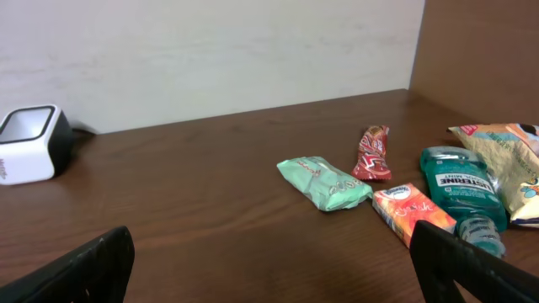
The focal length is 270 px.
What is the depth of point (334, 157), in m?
0.435
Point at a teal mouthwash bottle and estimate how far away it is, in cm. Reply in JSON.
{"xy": [453, 167], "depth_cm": 34.4}
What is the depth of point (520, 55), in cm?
45.1
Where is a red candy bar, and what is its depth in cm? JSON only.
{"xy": [371, 169], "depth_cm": 37.1}
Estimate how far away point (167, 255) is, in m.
0.293
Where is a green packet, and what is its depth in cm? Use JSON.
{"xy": [333, 189], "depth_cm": 32.5}
